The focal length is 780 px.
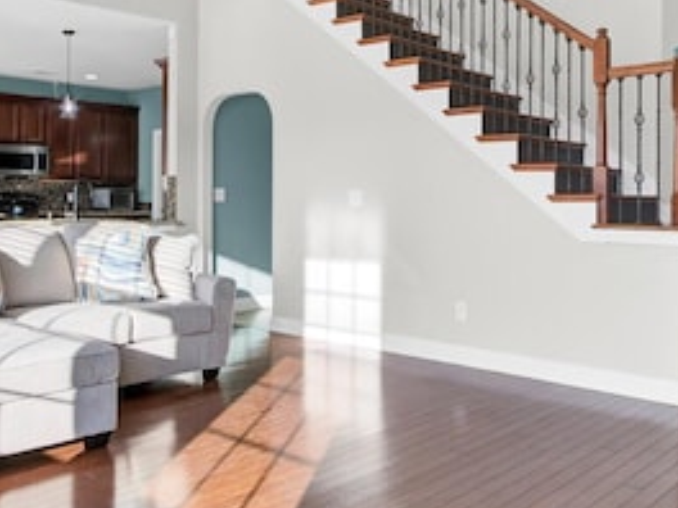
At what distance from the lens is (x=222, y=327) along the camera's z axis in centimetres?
488

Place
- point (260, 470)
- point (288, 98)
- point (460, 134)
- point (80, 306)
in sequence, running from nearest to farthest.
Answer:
1. point (260, 470)
2. point (80, 306)
3. point (460, 134)
4. point (288, 98)

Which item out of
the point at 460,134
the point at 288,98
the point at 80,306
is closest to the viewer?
the point at 80,306

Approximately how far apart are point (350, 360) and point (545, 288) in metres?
1.41

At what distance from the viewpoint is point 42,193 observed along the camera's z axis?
33.8 ft

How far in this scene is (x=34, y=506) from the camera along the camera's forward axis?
292cm

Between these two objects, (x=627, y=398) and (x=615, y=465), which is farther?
(x=627, y=398)

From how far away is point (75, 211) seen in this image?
981 cm

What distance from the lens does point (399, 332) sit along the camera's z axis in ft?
18.9

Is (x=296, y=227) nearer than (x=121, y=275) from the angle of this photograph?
No

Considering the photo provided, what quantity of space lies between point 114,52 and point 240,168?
83.8 inches

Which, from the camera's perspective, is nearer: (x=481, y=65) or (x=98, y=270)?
(x=98, y=270)

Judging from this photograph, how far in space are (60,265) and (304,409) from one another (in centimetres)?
169

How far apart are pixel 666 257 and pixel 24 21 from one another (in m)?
5.48

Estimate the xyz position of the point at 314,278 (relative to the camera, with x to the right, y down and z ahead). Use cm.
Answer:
(-21, 17, 624)

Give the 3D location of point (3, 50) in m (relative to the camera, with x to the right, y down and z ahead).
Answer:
(-3.62, -2.21, 7.97)

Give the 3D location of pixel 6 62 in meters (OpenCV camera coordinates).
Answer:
(-3.96, -2.28, 8.81)

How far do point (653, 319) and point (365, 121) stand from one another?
2412mm

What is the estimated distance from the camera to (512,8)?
660 centimetres

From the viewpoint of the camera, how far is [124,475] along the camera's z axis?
3.26 m

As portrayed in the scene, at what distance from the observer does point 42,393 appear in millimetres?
3328

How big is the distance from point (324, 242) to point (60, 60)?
4.41 m

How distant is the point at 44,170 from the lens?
10.00m
